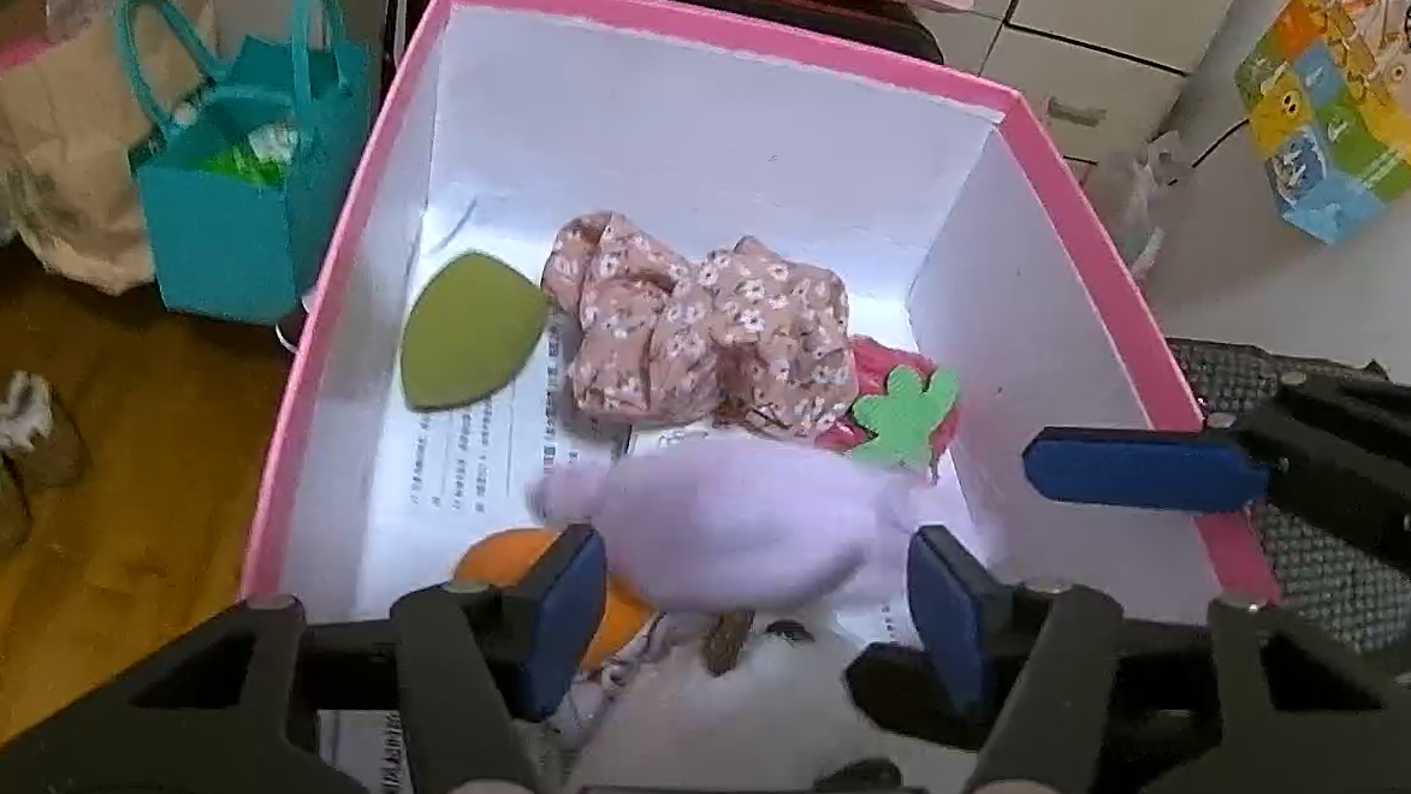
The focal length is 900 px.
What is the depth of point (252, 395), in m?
0.99
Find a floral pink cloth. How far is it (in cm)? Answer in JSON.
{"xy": [701, 332], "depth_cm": 23.4}
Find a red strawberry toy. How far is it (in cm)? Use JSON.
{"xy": [906, 410], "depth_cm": 28.5}
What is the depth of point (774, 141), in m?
0.31
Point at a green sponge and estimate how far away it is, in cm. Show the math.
Location: (473, 336)
Edge pixels: (424, 412), (510, 265)
Span in the image = sqrt((510 - 424)^2 + (412 - 265)^2) = 170 px
Actual span ≈ 5.2 cm
Distance from the camera = focal length * actual span / span in the image = 900 * 5.2 / 170 = 27.5 cm
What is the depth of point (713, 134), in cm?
31.0
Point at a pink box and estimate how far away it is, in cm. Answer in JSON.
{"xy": [706, 27], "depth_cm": 28.1}
